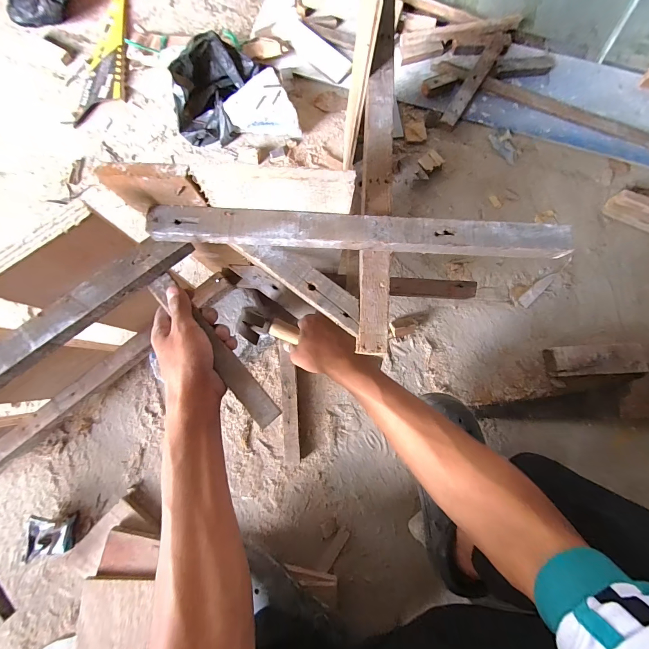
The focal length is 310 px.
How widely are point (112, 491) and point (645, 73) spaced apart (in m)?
1.349

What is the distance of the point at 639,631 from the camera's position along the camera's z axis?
0.169 m

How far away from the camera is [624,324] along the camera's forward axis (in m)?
0.594

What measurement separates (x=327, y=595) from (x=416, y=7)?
1.158m

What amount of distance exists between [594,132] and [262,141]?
2.316 ft

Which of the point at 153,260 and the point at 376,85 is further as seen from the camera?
the point at 376,85

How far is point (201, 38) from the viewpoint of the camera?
1.957ft

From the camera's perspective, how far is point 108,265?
0.331 m

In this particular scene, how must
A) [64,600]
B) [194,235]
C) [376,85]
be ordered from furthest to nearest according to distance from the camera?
1. [64,600]
2. [376,85]
3. [194,235]

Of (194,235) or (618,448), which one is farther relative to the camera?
(618,448)

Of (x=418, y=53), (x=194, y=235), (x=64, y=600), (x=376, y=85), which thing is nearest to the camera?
(x=194, y=235)

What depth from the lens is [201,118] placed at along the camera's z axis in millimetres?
651

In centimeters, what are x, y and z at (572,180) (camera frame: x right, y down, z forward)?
(52.0, -30.2, 65.0)

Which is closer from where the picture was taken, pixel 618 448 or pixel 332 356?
pixel 332 356

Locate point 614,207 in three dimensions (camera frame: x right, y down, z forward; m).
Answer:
(0.582, -0.235, 0.622)

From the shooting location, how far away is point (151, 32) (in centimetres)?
71.6

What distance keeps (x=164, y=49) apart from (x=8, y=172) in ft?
1.410

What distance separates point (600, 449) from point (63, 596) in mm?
971

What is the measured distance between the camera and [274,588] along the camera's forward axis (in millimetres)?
457

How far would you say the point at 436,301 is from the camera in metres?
0.617

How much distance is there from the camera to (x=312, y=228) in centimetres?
32.0

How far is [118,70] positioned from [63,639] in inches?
43.42

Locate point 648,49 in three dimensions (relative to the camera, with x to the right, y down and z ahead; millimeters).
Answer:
(692, -588, 662)
